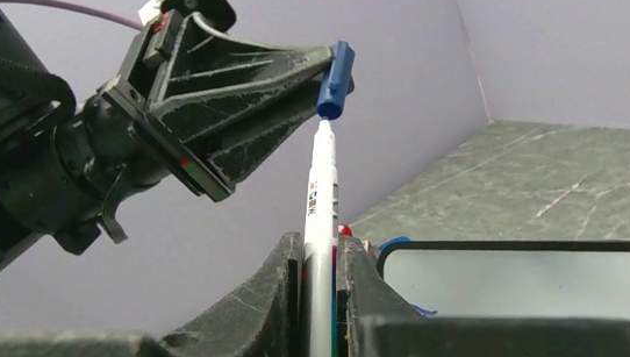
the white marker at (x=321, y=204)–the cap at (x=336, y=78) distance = 69 millimeters
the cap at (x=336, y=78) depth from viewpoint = 209 millimeters
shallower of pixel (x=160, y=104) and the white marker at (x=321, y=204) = The white marker at (x=321, y=204)
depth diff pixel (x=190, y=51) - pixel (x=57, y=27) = -373 millimeters
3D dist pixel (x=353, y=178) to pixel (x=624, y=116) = 416 millimeters
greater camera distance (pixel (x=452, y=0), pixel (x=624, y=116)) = Pixel (x=452, y=0)
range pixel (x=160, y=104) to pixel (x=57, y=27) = 512 millimeters
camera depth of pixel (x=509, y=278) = 275 millimeters
